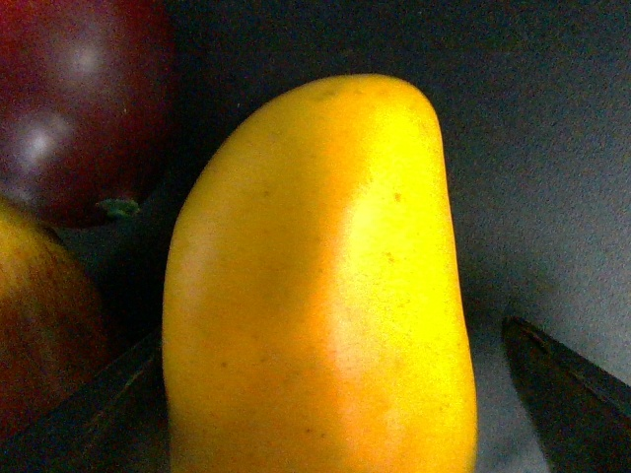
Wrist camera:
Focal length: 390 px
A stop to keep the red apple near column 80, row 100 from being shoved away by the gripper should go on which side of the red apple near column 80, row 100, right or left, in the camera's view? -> left
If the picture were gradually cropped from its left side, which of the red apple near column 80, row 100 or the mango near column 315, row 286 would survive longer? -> the mango
